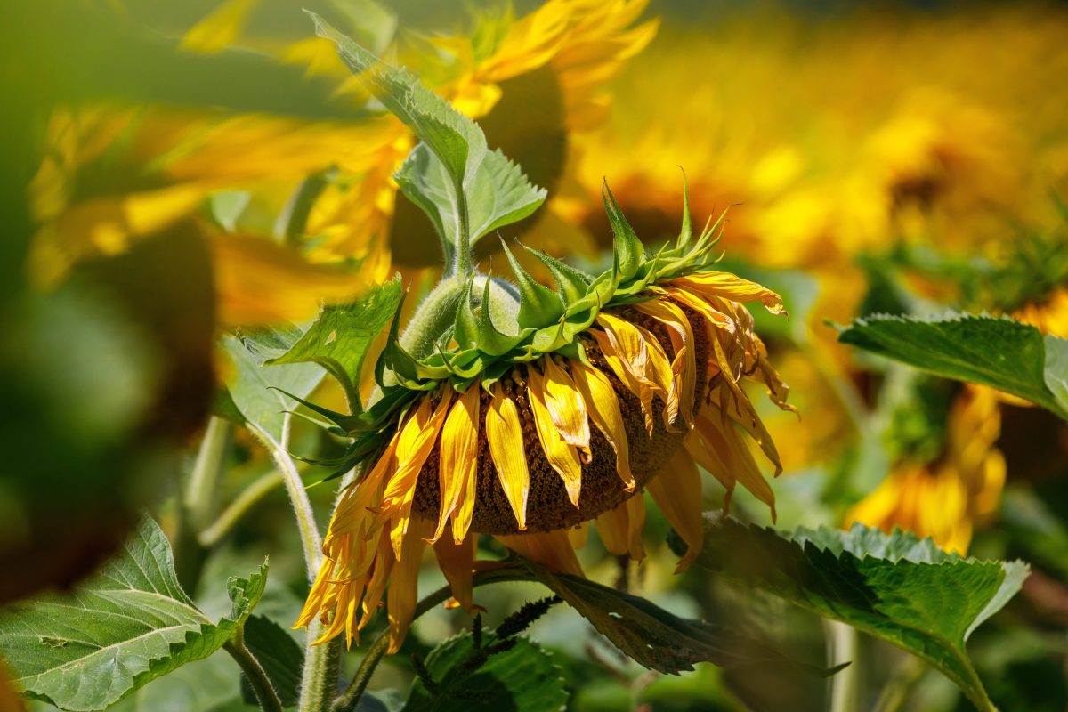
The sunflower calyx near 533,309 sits 74.8 cm from the camera.
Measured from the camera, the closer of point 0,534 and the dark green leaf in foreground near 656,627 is point 0,534.
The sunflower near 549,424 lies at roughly 73.4 cm from the camera.
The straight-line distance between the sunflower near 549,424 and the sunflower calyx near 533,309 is 5.1 cm.
